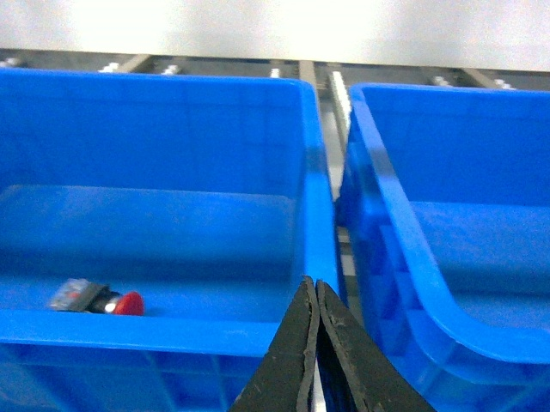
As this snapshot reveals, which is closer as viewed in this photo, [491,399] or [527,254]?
[491,399]

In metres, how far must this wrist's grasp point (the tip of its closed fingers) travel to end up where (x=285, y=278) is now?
0.274

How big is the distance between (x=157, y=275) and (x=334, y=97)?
64.5cm

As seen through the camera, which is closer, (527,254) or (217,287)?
(217,287)

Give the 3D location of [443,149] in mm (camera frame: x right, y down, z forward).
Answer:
(201, -78, 424)

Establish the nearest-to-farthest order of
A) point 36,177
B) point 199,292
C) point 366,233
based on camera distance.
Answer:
point 366,233
point 199,292
point 36,177

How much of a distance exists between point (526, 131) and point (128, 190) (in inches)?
20.12

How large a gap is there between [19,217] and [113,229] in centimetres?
12.6

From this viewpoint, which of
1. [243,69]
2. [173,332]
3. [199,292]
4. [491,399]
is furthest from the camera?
[243,69]

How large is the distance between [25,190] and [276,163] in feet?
1.141

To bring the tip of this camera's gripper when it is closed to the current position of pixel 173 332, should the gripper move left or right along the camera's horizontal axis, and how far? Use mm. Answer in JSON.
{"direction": "left", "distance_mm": 52}

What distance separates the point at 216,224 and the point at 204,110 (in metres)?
0.138

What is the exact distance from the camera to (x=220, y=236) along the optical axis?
41.8 cm

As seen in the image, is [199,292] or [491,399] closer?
[491,399]

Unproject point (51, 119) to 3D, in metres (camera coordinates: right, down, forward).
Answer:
(-0.277, -0.113, 0.414)

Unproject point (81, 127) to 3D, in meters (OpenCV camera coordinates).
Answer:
(-0.243, -0.105, 0.419)

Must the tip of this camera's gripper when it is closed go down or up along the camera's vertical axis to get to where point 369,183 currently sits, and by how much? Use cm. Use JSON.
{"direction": "up", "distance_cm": 4.5}

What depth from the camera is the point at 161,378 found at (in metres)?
0.162

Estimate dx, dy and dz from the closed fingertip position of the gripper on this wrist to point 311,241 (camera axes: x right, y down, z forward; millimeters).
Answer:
(8, -7, 87)

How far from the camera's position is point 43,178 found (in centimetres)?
47.4

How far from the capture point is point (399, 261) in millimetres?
208

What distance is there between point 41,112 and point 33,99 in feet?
0.052

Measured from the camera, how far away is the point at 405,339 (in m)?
0.200

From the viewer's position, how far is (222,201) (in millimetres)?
463

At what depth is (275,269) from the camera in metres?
0.380

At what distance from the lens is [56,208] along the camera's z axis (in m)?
0.449

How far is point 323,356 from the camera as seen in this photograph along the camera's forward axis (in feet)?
0.277
